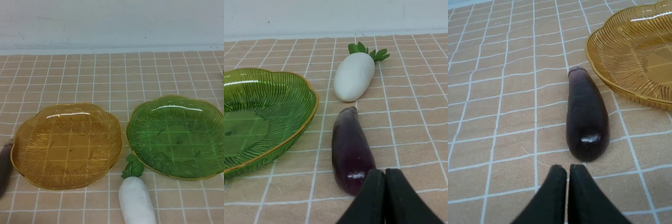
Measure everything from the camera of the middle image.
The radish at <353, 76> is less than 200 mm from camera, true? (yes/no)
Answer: No
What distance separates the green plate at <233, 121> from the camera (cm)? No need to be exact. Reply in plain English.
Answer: Relative to the camera, the green plate at <233, 121> sits at a depth of 43 cm.
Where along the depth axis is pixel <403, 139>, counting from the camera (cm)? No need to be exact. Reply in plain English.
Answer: The depth of pixel <403, 139> is 36 cm.
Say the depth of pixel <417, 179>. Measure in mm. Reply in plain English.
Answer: Pixel <417, 179> has a depth from the camera of 299 mm.
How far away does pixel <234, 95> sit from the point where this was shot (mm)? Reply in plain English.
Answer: Pixel <234, 95> is at a depth of 464 mm.
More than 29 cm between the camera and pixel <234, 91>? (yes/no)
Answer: Yes
